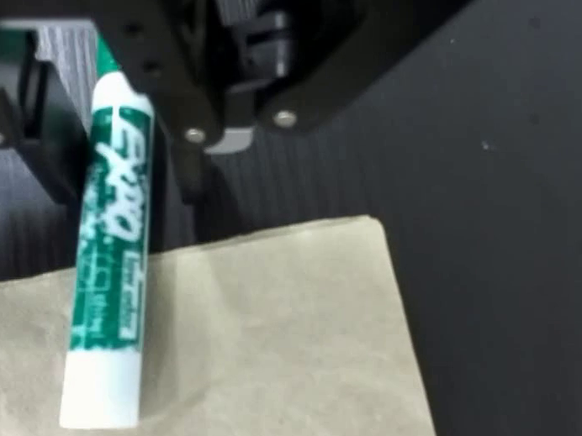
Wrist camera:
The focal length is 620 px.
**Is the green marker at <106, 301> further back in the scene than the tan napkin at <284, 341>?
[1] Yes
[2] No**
2

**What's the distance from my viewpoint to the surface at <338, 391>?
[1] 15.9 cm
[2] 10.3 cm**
1

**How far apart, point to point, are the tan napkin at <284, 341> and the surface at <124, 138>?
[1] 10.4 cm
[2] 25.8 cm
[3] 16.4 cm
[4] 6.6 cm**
4

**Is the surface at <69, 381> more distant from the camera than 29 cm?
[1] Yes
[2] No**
2

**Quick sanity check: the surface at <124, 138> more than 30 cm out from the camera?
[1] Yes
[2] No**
2

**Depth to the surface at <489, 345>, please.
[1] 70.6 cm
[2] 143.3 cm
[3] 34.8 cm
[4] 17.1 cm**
4

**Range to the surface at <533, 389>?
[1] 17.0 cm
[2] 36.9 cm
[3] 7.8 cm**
1

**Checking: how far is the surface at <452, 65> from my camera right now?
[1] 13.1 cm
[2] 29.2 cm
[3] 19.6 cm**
3

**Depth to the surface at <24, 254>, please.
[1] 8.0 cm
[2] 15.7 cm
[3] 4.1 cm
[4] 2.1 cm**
2

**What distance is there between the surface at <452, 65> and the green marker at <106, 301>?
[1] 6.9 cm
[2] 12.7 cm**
2

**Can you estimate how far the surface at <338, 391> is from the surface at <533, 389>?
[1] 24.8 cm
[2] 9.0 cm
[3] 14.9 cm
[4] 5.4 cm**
4

